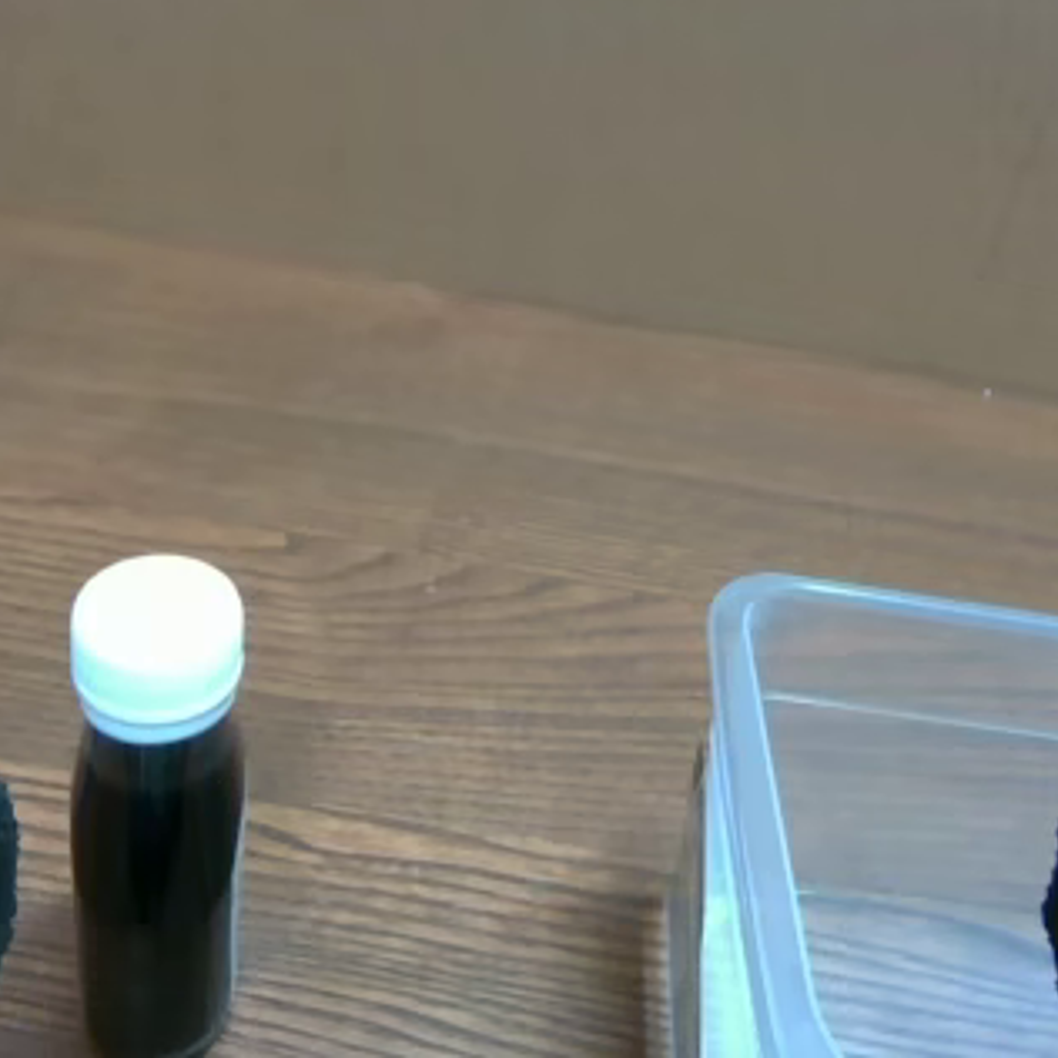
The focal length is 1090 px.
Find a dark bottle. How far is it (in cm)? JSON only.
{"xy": [159, 611], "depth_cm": 19.1}
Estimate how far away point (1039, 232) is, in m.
0.575
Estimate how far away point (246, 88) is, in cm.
55.4
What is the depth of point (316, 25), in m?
0.536
